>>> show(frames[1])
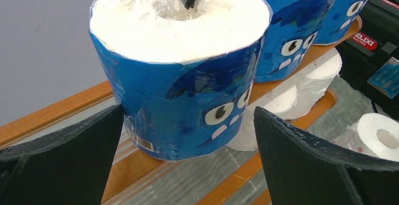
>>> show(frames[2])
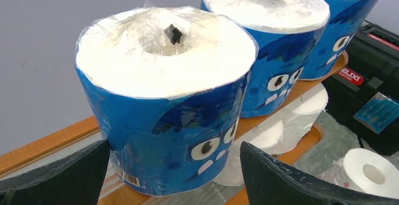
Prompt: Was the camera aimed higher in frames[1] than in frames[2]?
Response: No.

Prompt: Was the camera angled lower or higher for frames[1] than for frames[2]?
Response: Lower.

